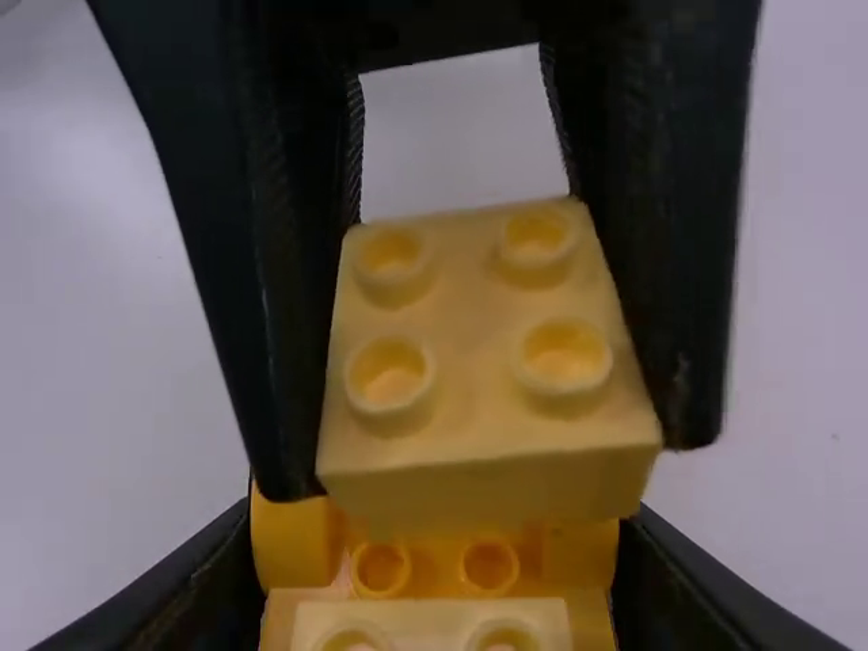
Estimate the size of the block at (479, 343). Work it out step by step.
Real size ≈ 3.9 cm
Endpoints: (467, 212), (496, 527)
Size in the image = √((496 − 467)² + (527 − 212)²) = 316 px
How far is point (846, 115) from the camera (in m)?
0.199
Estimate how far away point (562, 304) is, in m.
0.061
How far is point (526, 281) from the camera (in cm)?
6.3
